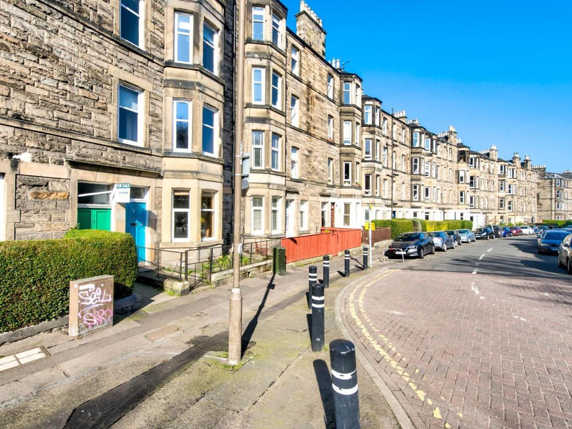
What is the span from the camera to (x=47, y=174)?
883cm

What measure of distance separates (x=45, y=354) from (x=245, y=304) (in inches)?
177

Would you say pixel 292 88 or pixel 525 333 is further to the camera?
pixel 292 88

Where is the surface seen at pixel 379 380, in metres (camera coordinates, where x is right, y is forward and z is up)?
(1.45, 4.77, -2.57)

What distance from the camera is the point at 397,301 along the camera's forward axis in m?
9.40

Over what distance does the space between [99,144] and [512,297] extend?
13.9 metres

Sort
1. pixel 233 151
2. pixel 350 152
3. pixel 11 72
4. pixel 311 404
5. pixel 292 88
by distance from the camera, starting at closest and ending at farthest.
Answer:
pixel 311 404
pixel 11 72
pixel 233 151
pixel 292 88
pixel 350 152

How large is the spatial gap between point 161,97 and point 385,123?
102 feet

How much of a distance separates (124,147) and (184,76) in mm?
3805

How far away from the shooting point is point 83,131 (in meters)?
9.68

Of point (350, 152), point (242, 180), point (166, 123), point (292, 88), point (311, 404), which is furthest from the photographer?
point (350, 152)

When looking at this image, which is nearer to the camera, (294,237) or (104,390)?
(104,390)

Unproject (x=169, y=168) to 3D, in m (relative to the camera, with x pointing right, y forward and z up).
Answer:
(-4.45, 12.14, 1.78)

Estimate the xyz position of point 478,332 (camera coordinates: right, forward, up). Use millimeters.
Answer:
(4174, 6615, -2571)

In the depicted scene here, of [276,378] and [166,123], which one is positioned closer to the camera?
[276,378]

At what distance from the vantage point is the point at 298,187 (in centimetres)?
2148

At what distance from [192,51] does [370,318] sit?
11745mm

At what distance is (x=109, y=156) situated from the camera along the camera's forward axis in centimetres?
1036

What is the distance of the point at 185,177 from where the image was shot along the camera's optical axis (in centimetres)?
1227

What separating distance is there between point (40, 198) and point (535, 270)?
2035 cm

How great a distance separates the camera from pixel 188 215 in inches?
494

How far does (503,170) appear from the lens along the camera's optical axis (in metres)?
65.4

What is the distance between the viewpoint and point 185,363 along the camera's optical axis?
5432 millimetres
